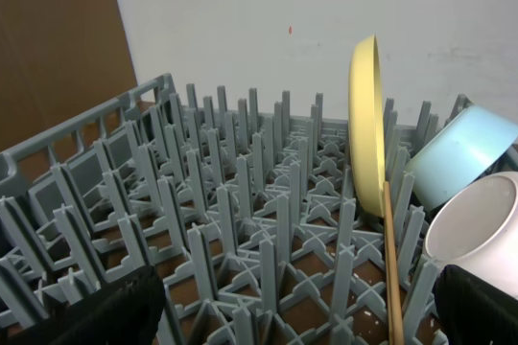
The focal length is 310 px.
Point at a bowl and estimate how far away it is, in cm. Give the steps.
Position in the image: (473, 140)
Endpoints: (416, 194), (500, 116)
Size in the image = √((500 - 416)² + (194 - 116)²) = 115 px
True size ≈ 10.3 cm
Depth = focal length · true size / size in the image = 310 · 10.3 / 115 = 27.8 cm
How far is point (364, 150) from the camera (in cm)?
24.9
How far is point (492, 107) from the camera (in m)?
0.531
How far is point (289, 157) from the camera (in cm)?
45.8
